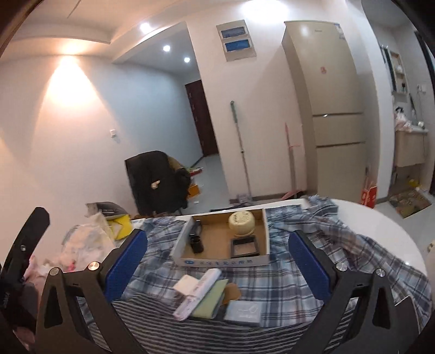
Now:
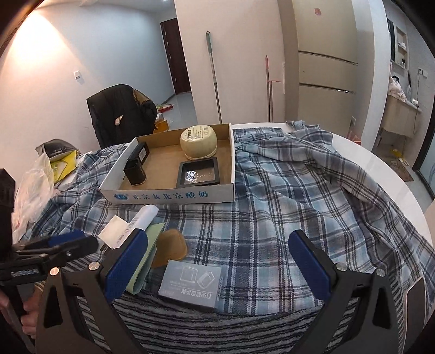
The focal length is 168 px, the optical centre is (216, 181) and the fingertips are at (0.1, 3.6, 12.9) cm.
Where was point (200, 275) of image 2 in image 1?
[249, 307]
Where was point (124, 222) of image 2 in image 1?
[195, 279]
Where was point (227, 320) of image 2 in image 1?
[266, 329]
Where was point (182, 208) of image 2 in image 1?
[235, 270]
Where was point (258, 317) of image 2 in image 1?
[284, 326]
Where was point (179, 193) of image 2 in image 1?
[234, 261]
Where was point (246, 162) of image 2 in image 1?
[275, 237]
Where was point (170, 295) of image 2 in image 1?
[231, 318]
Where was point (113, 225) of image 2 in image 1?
[185, 281]
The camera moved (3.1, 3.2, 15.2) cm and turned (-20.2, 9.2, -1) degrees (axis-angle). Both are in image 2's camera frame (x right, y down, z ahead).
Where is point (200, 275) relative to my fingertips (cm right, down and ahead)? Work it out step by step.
Match in image 1: (249, 307)
Lens distortion: too large to triangulate
Depth by eye ≈ 15.7 cm
Right of the camera ≈ -1.8 cm
Down from the camera ≈ 9.9 cm
Offset = (right, down, depth) − fingertips = (-1.8, 9.9, 15.7) − (0.1, 3.6, 12.9) = (-1.9, 6.3, 2.8) cm
Between the fingers? no
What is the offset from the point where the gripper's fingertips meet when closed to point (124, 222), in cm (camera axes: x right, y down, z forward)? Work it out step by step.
Match in image 1: (195, 279)
Lens distortion: too large to triangulate
Depth by eye ≈ 22.0 cm
Right of the camera ≈ -13.9 cm
Down from the camera ≈ 6.2 cm
Offset = (right, down, depth) − fingertips = (-13.9, 6.2, 22.0) − (0.1, 3.6, 12.9) = (-14.0, 2.6, 9.1) cm
Between the fingers? no
